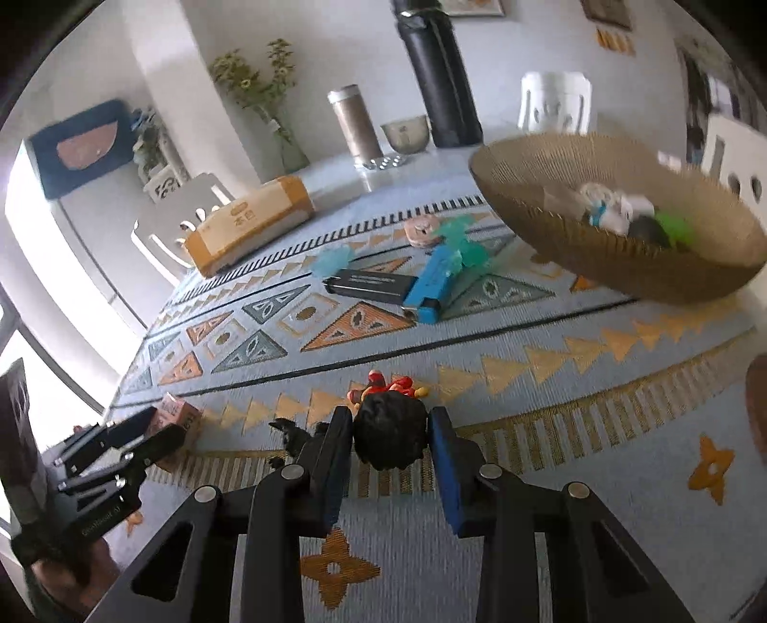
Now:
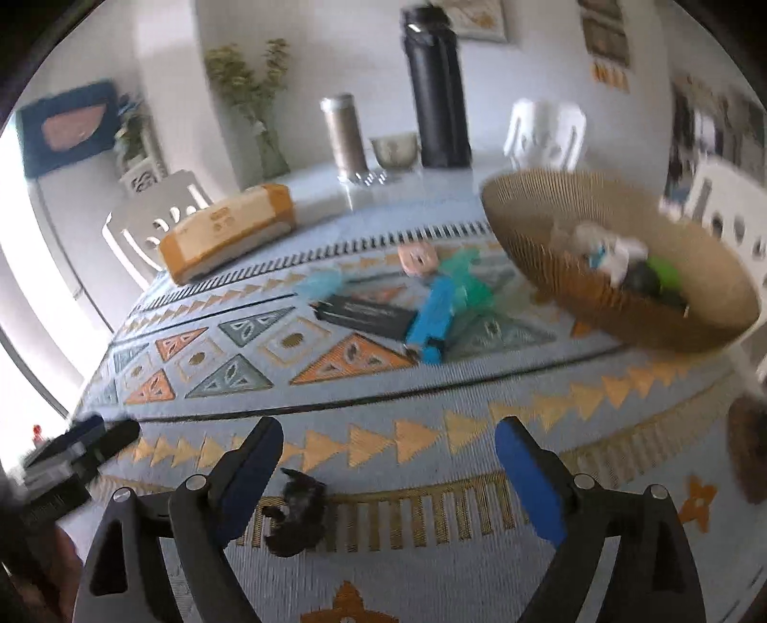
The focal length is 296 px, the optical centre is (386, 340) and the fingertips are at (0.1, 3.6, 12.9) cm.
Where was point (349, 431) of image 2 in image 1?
[350, 388]
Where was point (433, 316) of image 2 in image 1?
[430, 279]
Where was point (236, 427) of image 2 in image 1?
[254, 392]
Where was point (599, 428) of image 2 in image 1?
[596, 381]
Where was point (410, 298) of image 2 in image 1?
[412, 266]
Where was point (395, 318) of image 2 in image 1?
[395, 284]
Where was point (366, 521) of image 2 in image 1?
[357, 468]
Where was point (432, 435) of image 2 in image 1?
[424, 388]
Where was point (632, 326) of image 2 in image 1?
[636, 278]
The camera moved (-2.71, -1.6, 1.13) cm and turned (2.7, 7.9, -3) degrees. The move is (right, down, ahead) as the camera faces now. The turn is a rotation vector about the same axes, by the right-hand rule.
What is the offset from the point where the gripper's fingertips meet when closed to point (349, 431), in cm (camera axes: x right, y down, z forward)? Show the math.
Same point in image 1: (350, 388)
Lens distortion: small
Corrected for the turn = (350, 388) rotated by (-2.7, -7.9, 3) degrees = (304, 401)
Disparity in x = 304 - 349 = -45 px
Pixels from centre = 304 - 386 = -82 px
Depth = (focal length * move right - pixels from centre * move ahead) / disparity = (296 * (-2.71) - (-82) * 1.13) / (-45) = (-802.16 - (-92.66)) / (-45) = -709.5 / (-45) = 15.8 cm
Right of the camera ~ -2.1 cm
Down from the camera ~ 5.1 cm
From the fingertips = (right, down, depth) - fingertips = (-2.1, 5.1, 15.8) - (0.1, 3.6, 12.9) = (-2.2, 1.5, 2.9) cm
Is that point where the fingertips would close? no
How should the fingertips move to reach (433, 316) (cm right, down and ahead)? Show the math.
Same point in image 1: (430, 279)
Lens distortion: small
Corrected for the turn = (430, 279) rotated by (-2.7, -7.9, 3) degrees = (391, 295)
Disparity in x = 391 - 433 = -42 px
Pixels from centre = 391 - 386 = 5 px
Depth = (focal length * move right - pixels from centre * move ahead) / disparity = (296 * (-2.71) - 5 * 1.13) / (-42) = (-802.16 - 5.65) / (-42) = -807.81 / (-42) = 19.2 cm
Right of the camera = (x - centre x) * depth / focal length = (433 - 386) * 19.2 / 296 = 3.0 cm
Down from the camera = (y - centre y) * depth / focal length = (316 - 340) * 19.2 / 296 = -1.6 cm
From the fingertips = (right, down, depth) - fingertips = (3.0, -1.6, 19.2) - (0.1, 3.6, 12.9) = (2.9, -5.2, 6.3) cm
Is that point where the fingertips would close? no
